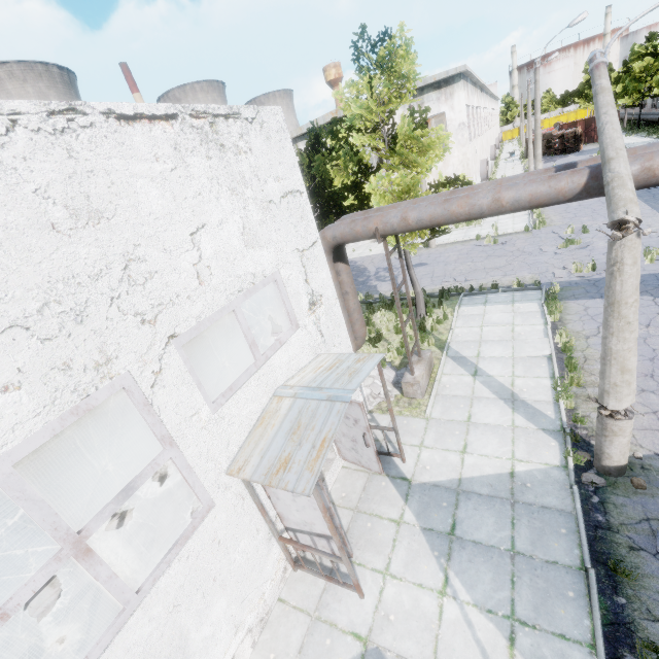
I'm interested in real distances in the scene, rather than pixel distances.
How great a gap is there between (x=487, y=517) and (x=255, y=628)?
181 inches

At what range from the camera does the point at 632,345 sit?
537 cm

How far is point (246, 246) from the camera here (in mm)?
5719

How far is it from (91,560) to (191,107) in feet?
19.4

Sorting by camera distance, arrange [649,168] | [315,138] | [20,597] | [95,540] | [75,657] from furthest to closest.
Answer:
[315,138]
[95,540]
[75,657]
[649,168]
[20,597]

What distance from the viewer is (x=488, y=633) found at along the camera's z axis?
489 centimetres

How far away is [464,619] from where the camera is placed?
16.8 feet

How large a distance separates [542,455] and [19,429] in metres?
8.70

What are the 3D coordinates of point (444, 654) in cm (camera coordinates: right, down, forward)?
(168, 476, 483)

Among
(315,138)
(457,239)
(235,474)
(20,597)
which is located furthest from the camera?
(457,239)

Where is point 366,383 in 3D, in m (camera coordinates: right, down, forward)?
(1.17, 1.73, 10.52)

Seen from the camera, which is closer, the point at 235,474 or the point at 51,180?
the point at 51,180

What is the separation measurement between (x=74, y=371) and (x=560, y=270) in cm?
1706

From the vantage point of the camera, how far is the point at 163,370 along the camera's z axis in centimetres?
432

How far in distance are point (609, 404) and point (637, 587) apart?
2.69 meters

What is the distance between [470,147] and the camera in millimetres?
25312

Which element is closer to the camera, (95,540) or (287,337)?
(287,337)

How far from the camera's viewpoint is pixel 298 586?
6.19 m

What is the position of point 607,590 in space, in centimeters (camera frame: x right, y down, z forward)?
(416, 391, 494)

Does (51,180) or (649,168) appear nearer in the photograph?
(51,180)

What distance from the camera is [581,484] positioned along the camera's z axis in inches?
251

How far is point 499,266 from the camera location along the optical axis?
16.7m

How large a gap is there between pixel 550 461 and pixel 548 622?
9.78ft
